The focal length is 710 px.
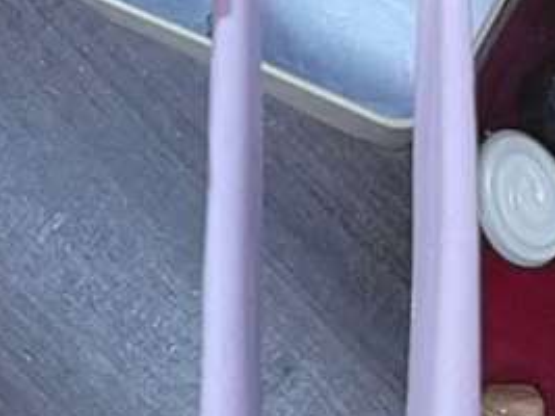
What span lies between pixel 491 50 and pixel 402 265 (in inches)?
2.63

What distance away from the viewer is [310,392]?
0.21 metres

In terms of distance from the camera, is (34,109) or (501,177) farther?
(34,109)

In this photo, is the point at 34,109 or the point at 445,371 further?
the point at 34,109

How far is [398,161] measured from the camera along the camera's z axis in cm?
20.2

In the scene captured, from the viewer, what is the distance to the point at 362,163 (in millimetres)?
204

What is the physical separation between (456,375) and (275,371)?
14.0 centimetres

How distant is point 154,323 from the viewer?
0.699 ft

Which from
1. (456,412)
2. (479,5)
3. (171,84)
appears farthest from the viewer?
(171,84)

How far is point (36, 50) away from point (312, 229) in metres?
0.11

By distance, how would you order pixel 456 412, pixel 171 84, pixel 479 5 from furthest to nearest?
pixel 171 84, pixel 479 5, pixel 456 412

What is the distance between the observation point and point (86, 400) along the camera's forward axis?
8.53 inches

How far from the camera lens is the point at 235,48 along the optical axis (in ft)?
0.29

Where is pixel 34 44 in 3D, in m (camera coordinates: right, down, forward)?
(-0.080, -0.054, 0.220)

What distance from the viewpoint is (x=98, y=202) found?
0.22m

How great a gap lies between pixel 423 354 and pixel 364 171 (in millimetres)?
132

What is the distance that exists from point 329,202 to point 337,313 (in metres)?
0.03

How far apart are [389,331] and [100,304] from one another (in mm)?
89

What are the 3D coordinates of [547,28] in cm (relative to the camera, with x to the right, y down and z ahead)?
(7.8, -5.3, 19.1)

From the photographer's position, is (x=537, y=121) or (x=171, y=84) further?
(x=171, y=84)

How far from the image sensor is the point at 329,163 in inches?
8.07

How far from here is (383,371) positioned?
0.20 metres

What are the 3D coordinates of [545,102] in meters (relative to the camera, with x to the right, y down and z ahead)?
(0.071, -0.028, 0.177)
